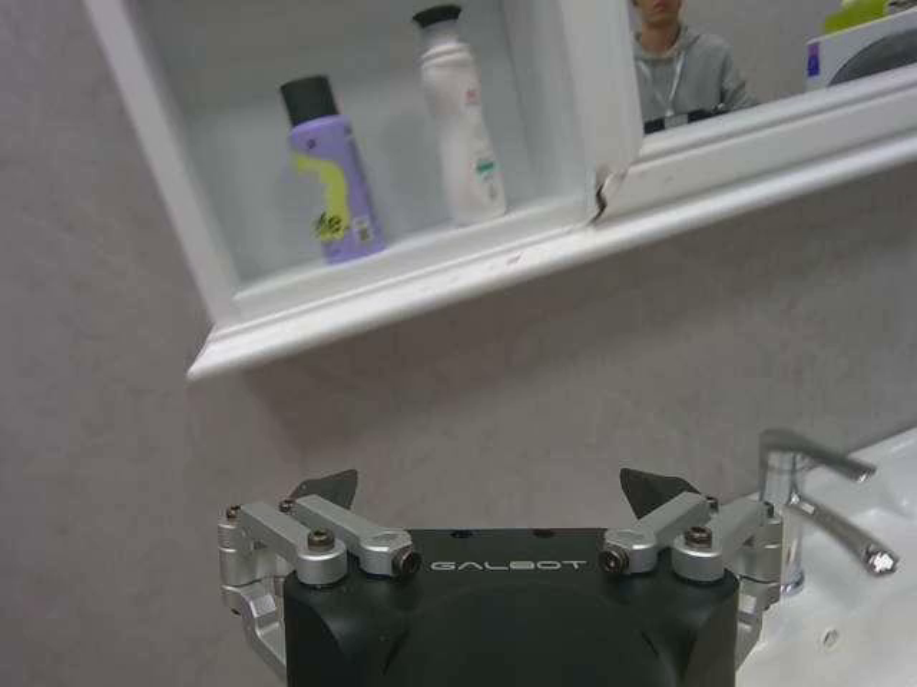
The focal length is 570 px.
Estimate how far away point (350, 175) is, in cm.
38.1
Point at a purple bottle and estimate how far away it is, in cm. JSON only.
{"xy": [333, 172], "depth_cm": 37.6}
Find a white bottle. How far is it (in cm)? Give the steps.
Pixel: (460, 119)
Opposite edges: (434, 119), (481, 108)
Span in pixels = √((481 − 434)² + (119 − 108)²) = 48 px
Actual span ≈ 3.5 cm
Depth = focal length × actual span / span in pixels = 570 × 3.5 / 48 = 41.6 cm
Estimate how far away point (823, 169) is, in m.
0.45
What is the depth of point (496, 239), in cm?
41.0
